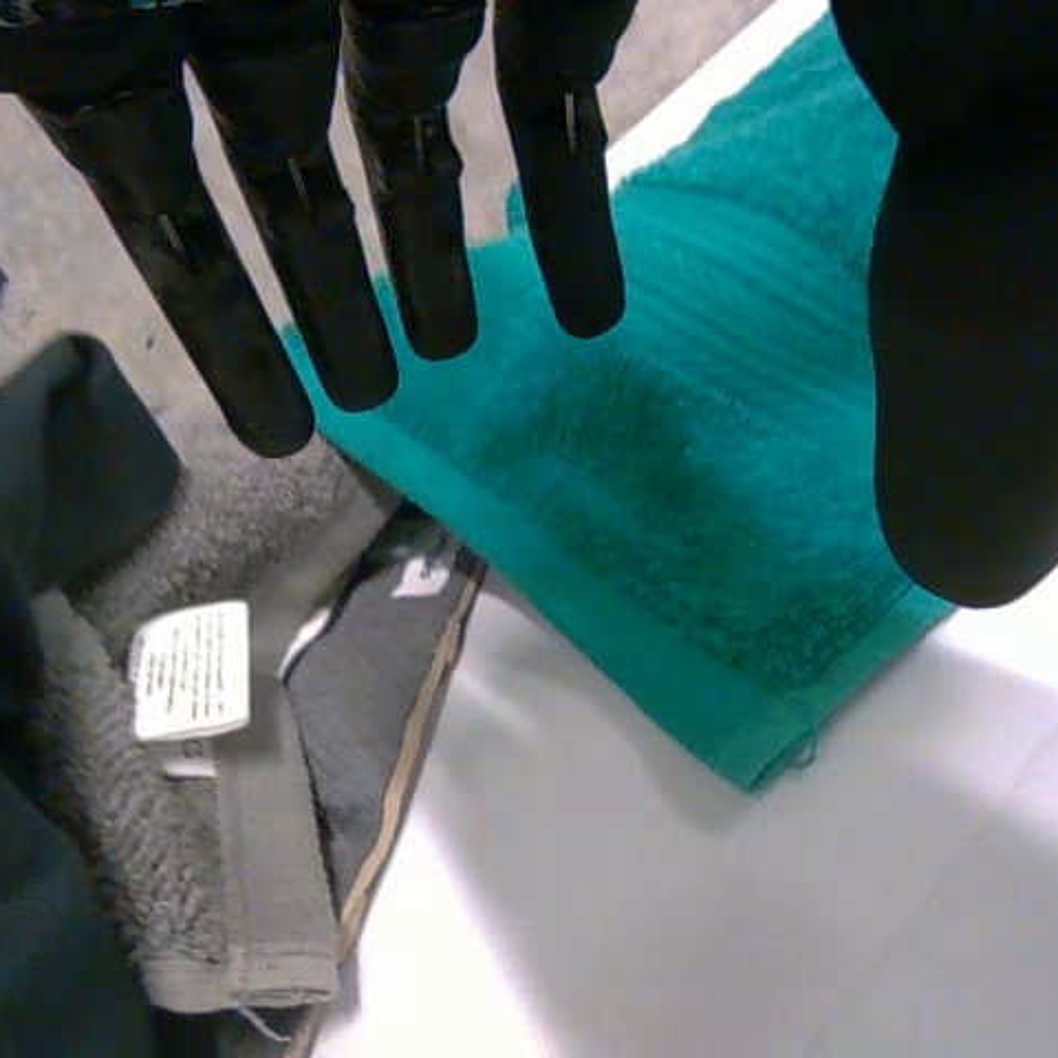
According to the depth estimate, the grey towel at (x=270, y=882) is 16.9 cm from the camera.
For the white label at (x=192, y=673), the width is 2.7 cm.
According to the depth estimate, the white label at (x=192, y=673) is 19.3 cm from the camera.
